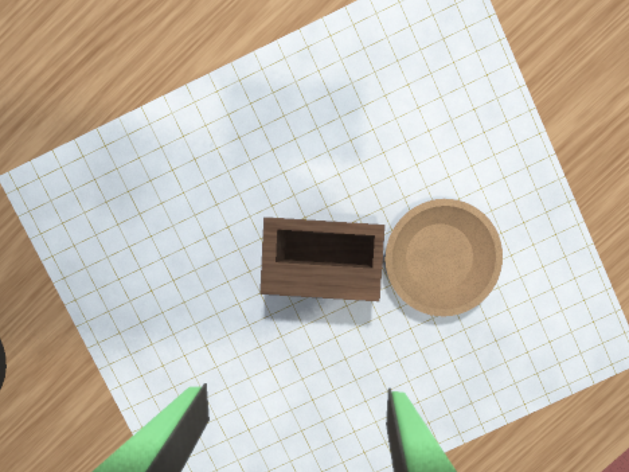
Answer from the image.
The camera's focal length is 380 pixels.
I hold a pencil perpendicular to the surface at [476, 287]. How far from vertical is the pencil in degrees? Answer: 46
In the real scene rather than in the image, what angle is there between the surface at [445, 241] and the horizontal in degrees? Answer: 0
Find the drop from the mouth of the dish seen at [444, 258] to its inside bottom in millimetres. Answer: 12
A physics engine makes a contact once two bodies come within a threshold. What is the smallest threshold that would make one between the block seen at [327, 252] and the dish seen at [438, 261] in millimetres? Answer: 4
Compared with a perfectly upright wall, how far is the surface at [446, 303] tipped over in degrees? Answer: 45
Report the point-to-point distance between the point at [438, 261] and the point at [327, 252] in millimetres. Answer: 81
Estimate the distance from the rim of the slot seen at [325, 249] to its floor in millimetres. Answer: 39
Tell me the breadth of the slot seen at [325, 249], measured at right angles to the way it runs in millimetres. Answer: 21
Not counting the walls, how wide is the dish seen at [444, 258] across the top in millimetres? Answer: 72
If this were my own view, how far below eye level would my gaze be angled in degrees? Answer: 86
